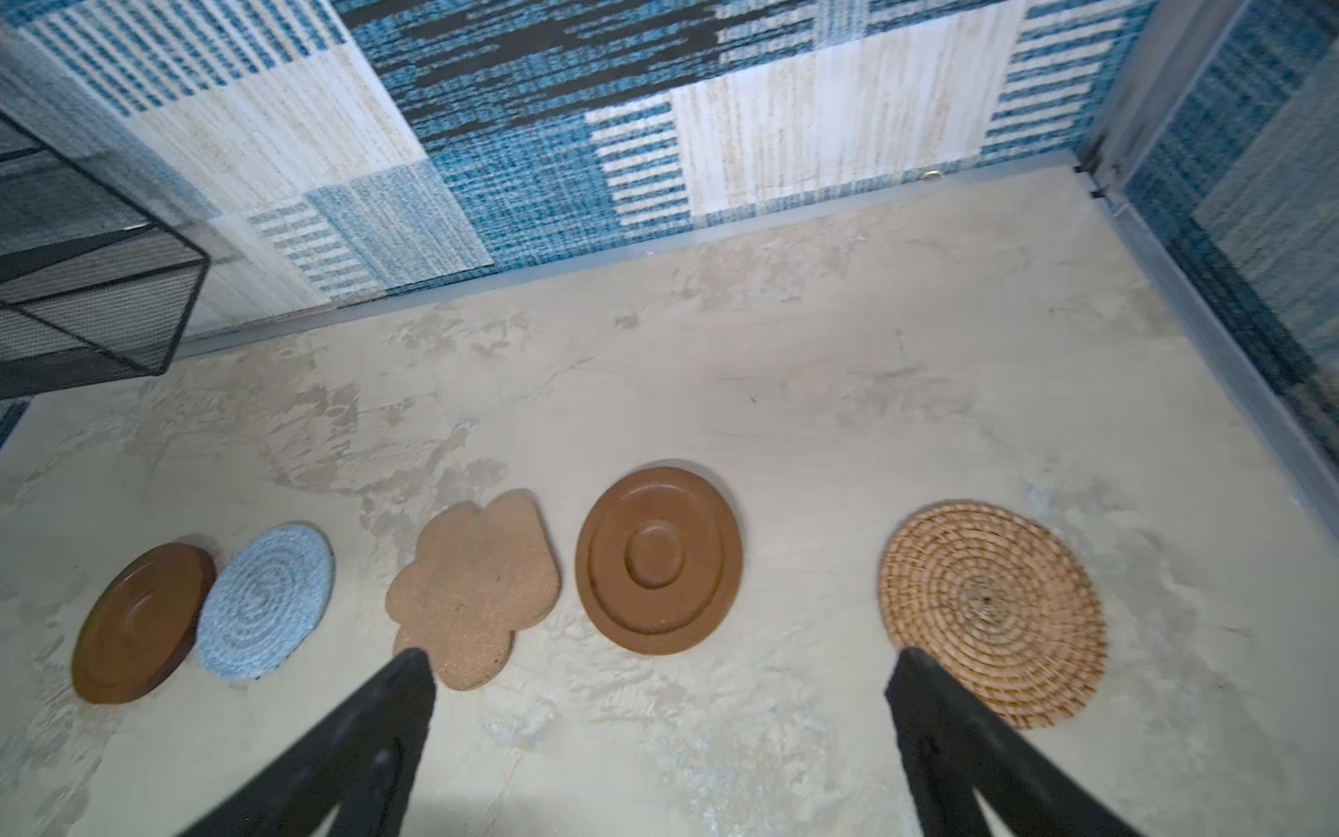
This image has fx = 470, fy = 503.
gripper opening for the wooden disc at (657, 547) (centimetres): 11
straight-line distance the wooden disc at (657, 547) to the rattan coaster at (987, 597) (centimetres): 19
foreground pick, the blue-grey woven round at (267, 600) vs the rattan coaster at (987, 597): rattan coaster
